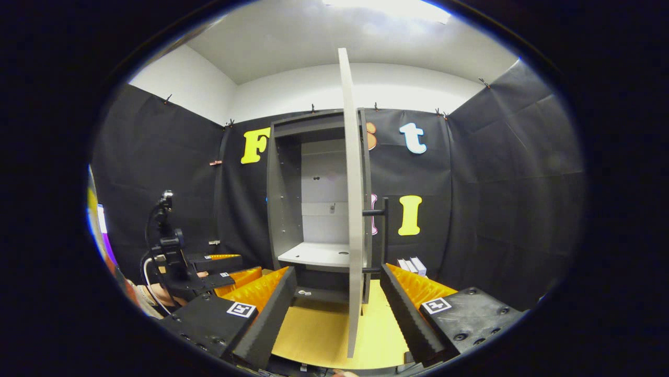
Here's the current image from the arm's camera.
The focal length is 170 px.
What's the distance from my viewpoint to pixel x=394, y=226? Measure in inches. Digits only. 42.6
How far does pixel x=475, y=177 lie from the point of view of this shot? Measure in inches. Digits only. 32.1
How far away does pixel x=297, y=195 sit from the point where this was shot? Measure in inches. Digits only. 32.2
If you measured straight from pixel x=394, y=226 to pixel x=468, y=173 with a ruler, what would you get? Measure in inches. Digits only. 27.1
Could you estimate how far pixel x=278, y=236 is from the camera? Measure in inches. Digits only. 24.7
If you measured from the camera, would pixel x=468, y=173 or pixel x=322, y=100 be closer? pixel x=468, y=173
